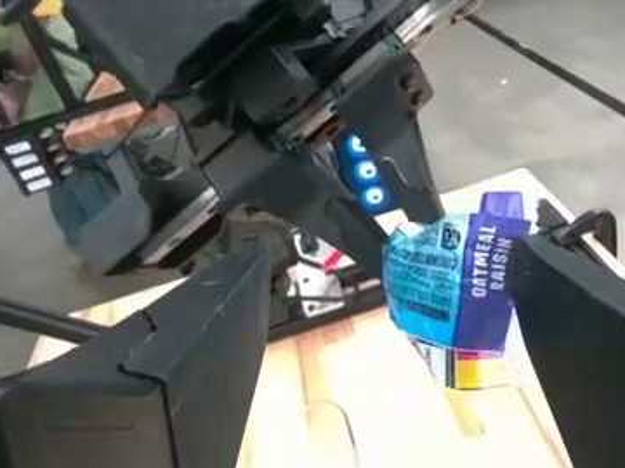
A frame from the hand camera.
The vertical component of the blue bar's offset from the gripper axis, in the wrist image, is 0.8 centimeters down.
The blue bar lies ahead of the gripper tips, along the gripper axis, by 0.7 centimeters.
The arm's lateral step to align the jaws with the blue bar is 1.2 centimeters right.
